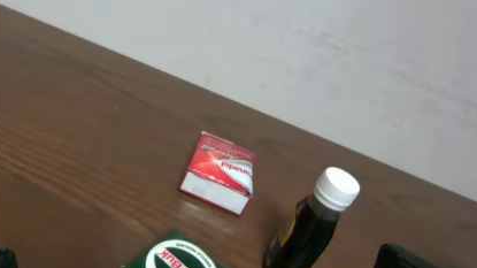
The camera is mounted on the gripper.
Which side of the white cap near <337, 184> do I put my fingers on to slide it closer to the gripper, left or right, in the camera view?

Right.

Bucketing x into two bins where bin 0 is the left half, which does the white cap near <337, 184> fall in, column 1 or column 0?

Column 1.

